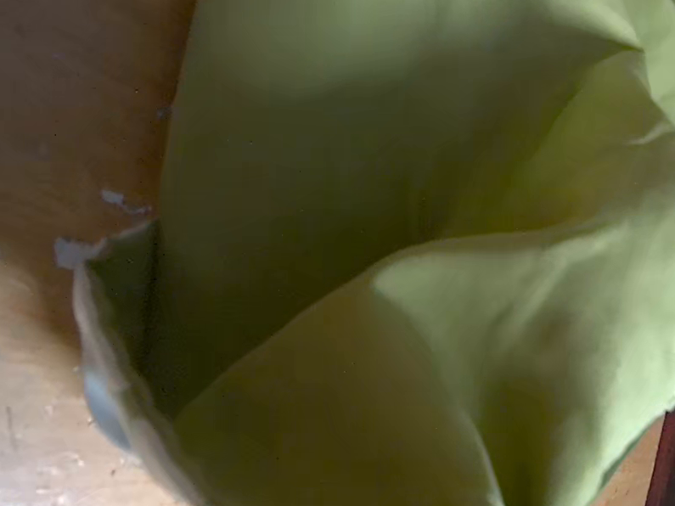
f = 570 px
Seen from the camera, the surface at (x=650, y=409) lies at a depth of 104 millimetres.
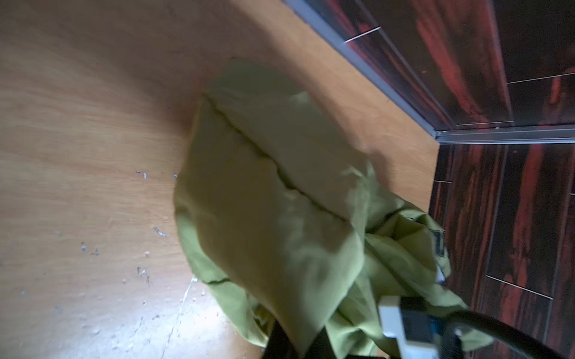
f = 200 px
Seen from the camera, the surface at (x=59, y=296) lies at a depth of 137 millimetres.
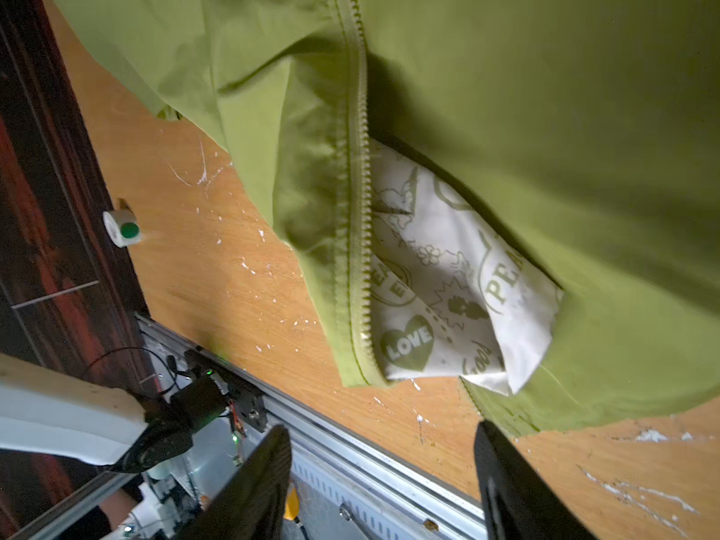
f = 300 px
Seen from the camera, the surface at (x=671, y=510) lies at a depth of 168 millimetres.
